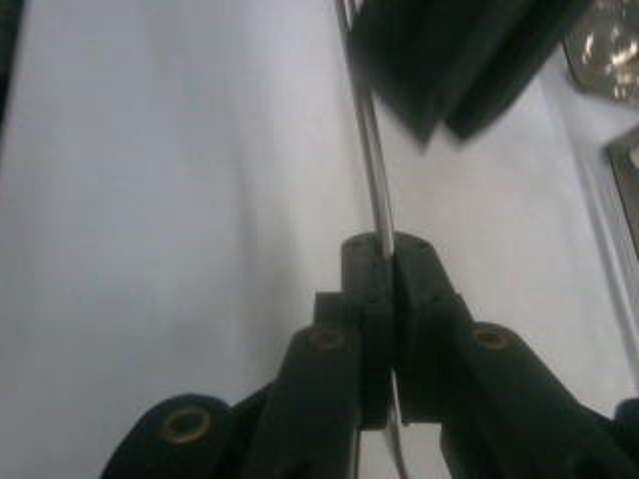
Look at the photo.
[INFO] the fork at (372, 140) distance to camera: 103 millimetres
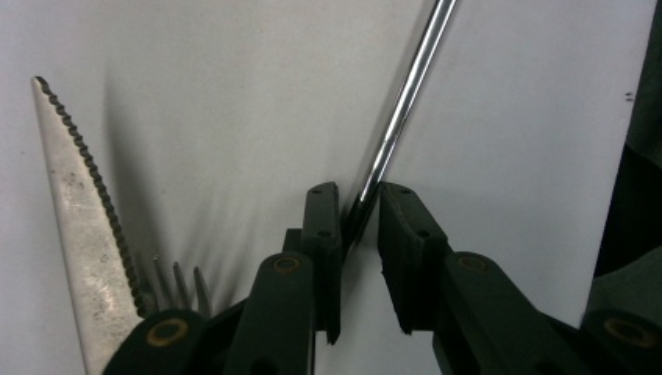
[INFO] the thin steel rod at (402, 110) distance to camera: 107 millimetres
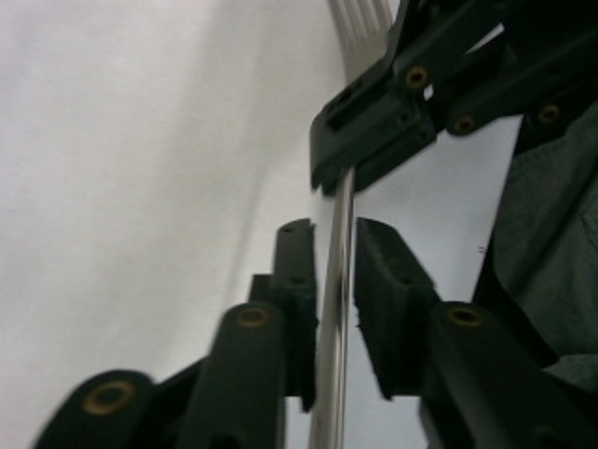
[INFO] the metal fork at (333, 309) distance to camera: 94 millimetres
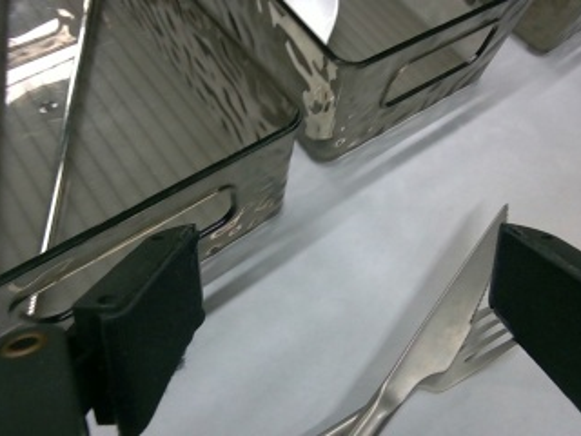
[INFO] the knife at (445, 318) distance to camera: 196 millimetres
